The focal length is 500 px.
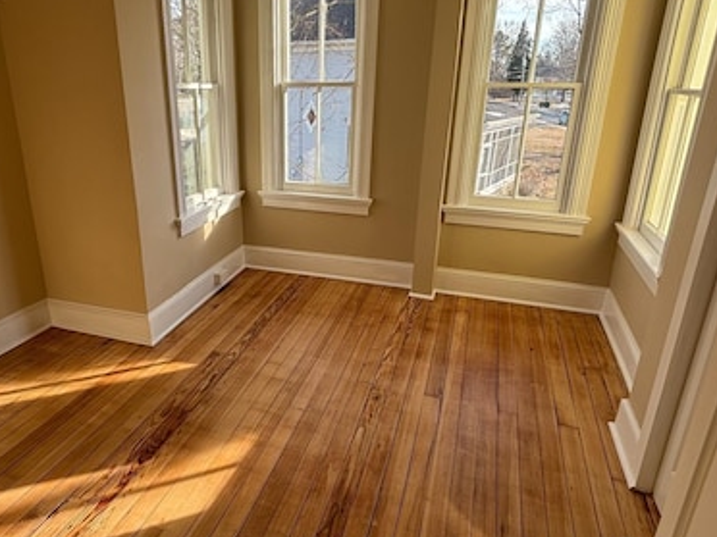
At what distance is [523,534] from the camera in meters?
1.85

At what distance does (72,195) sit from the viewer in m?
2.59

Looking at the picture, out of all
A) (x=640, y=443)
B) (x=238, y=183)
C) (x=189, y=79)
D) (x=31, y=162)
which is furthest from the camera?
(x=238, y=183)

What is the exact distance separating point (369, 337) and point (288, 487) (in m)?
1.28

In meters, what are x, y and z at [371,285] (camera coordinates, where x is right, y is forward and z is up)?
(0.06, 3.84, -0.13)

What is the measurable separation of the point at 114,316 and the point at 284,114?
187 centimetres

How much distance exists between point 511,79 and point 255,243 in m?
2.20

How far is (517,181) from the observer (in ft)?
11.5

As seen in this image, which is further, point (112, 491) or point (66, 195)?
point (66, 195)

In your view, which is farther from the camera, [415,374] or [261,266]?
[261,266]

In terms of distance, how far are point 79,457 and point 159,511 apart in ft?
1.59

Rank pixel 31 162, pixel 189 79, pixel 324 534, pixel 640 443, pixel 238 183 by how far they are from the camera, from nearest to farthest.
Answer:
pixel 324 534 < pixel 640 443 < pixel 31 162 < pixel 189 79 < pixel 238 183

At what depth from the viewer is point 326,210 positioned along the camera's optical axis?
12.4ft

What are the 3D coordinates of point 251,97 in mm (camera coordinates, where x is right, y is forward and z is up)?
(-813, 3565, 1265)

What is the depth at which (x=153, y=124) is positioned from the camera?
2590mm

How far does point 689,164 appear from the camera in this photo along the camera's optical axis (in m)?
2.04

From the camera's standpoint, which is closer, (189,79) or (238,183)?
(189,79)

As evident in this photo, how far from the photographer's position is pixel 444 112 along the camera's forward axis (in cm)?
319

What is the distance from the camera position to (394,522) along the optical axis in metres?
1.84

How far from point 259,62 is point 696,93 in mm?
2535

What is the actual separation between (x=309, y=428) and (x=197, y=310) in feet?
4.59

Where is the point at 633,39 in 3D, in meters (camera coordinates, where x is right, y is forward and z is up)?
(1.51, 3.01, 1.30)

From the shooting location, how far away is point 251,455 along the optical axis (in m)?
2.08
